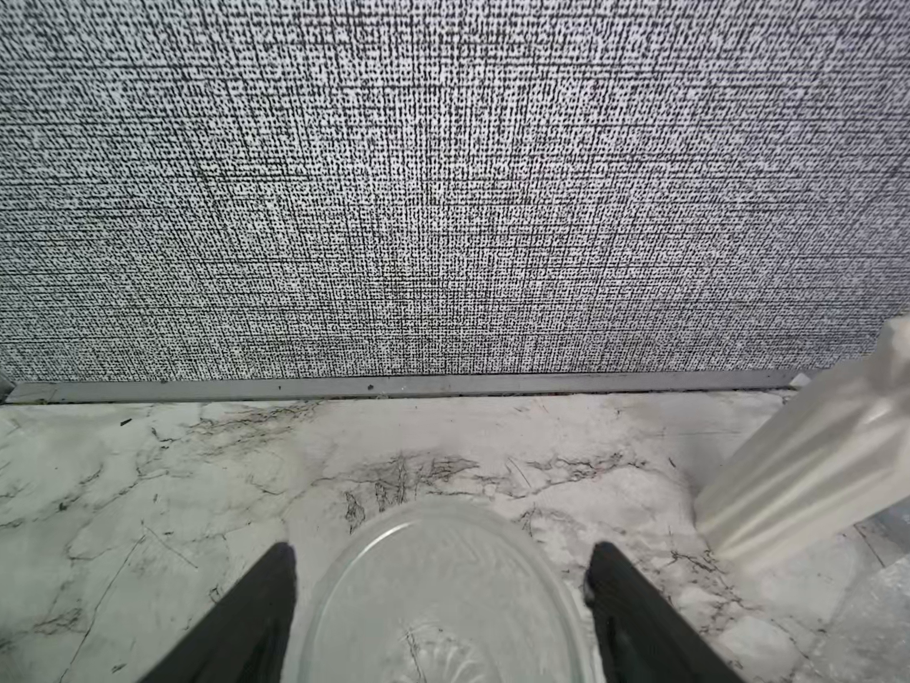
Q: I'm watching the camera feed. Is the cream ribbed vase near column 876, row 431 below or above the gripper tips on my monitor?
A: above
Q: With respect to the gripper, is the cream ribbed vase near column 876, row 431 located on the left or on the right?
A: right
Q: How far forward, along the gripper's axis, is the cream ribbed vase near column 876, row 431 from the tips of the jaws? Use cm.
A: 8.2
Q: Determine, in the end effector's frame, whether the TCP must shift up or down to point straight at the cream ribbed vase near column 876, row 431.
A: down
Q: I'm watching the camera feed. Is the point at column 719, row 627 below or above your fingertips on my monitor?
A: below
